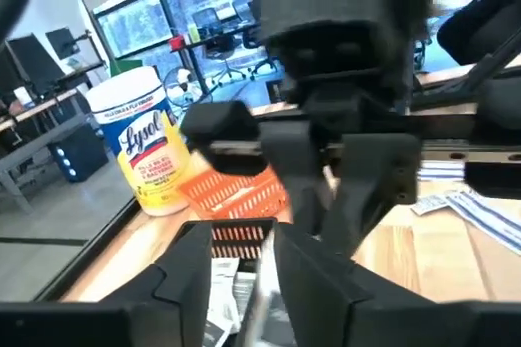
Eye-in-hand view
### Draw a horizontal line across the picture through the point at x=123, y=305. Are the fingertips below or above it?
Above.

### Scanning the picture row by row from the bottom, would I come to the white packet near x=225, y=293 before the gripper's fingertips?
Yes.

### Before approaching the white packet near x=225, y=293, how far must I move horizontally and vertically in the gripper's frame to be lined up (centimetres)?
Left 0.1 centimetres and down 15.4 centimetres.

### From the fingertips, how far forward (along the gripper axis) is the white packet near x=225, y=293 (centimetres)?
About 16.4 centimetres.

